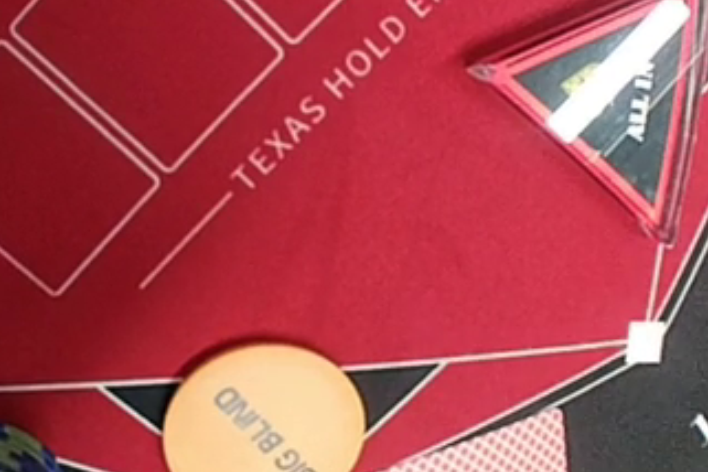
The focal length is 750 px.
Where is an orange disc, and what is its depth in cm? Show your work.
Position in the image: (263, 426)
Edges: (164, 428), (365, 428)
Span in the image = 365 - 164 = 201 px
True span: about 4.8 cm
Distance from the camera = focal length * true span / span in the image = 750 * 4.8 / 201 = 17.9 cm
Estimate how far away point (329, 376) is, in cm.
17.1
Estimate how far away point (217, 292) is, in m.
0.165
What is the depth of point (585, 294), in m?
0.176
